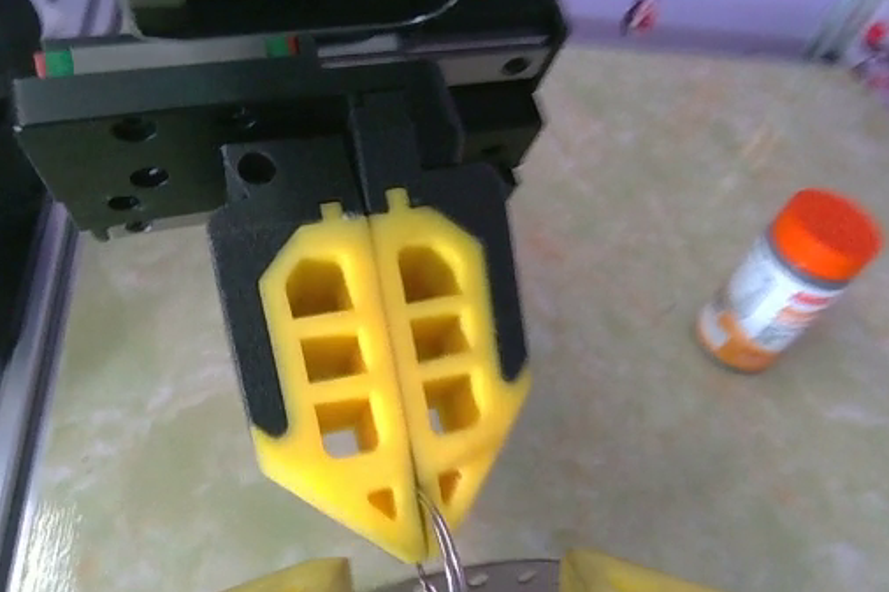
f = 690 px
(1) If the goal is to get the metal strip at <831, 37> nearer the photo's vertical midline, should I tap its left or right side?
Solution: right
(2) Where should a robot be, right or left of the metal strip at <831, 37>, to pull it away from the side edge of the picture it's nearest?
Solution: left
(3) Would you need to subtract from the orange-capped bottle at <819, 239>'s x-coordinate to reach the centre's x?
Solution: yes
(4) For an observer way out past the orange-capped bottle at <819, 239> and the metal strip at <831, 37>, facing the camera, which would be the foreground object, the metal strip at <831, 37> or the orange-capped bottle at <819, 239>?
Solution: the metal strip
